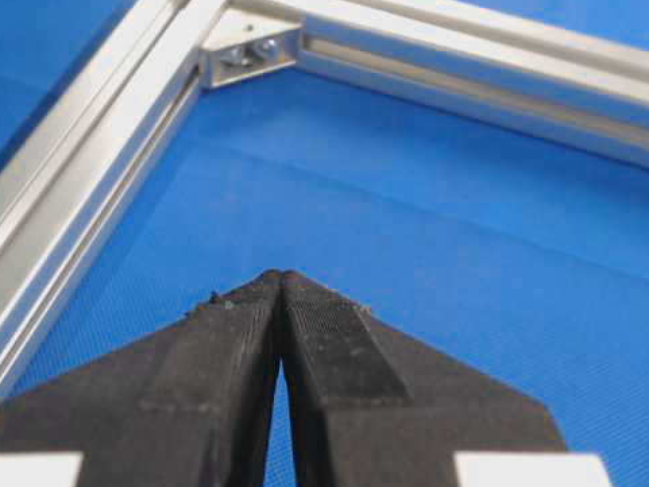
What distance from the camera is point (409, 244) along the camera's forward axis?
28.0 centimetres

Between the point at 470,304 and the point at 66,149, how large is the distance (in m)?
0.13

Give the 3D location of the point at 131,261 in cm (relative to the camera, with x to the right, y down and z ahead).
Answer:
(-6.0, 0.5, 26.4)

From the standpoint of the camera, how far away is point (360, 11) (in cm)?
30.7

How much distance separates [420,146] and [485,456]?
0.24 metres

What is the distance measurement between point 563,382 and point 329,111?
0.415 ft

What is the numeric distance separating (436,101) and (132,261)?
0.12m

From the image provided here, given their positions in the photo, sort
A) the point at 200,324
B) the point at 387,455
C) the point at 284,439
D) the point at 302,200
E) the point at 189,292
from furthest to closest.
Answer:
the point at 302,200 > the point at 189,292 > the point at 284,439 > the point at 200,324 > the point at 387,455

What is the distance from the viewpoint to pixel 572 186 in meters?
0.30

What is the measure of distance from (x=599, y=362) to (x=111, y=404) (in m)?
0.21

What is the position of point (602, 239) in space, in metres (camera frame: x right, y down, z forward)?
(0.091, -0.001, 0.289)

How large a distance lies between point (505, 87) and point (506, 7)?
2.87 inches

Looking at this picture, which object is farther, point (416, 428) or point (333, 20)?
point (333, 20)

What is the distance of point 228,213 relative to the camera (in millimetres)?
280

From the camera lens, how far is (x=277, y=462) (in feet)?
0.75

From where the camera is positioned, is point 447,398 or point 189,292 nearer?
point 447,398

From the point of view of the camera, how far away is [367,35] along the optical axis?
304 millimetres

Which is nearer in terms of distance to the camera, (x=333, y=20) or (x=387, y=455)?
(x=387, y=455)

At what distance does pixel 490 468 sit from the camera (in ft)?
0.22

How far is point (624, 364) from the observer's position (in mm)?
260

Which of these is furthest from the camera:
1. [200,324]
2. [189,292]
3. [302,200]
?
[302,200]

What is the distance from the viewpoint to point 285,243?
27.5 centimetres

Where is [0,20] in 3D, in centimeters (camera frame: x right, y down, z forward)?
(-12.6, -8.7, 32.8)
